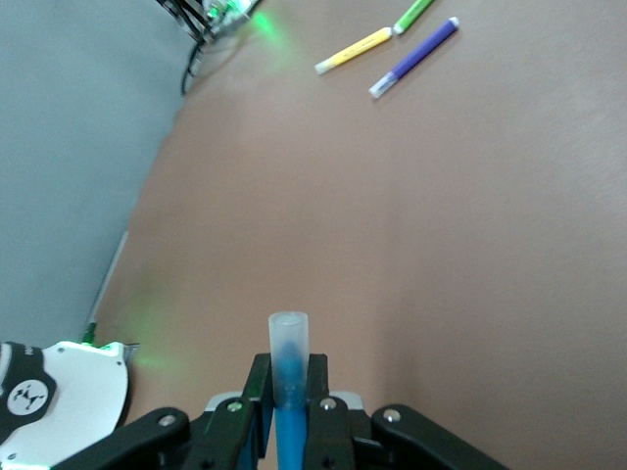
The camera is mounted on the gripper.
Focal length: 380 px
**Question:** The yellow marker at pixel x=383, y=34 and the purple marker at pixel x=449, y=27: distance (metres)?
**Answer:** Approx. 0.111 m.

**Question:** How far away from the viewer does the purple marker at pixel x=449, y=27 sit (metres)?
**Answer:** Approx. 0.465 m.

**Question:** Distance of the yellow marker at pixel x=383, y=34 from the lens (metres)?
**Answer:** Approx. 0.547 m.

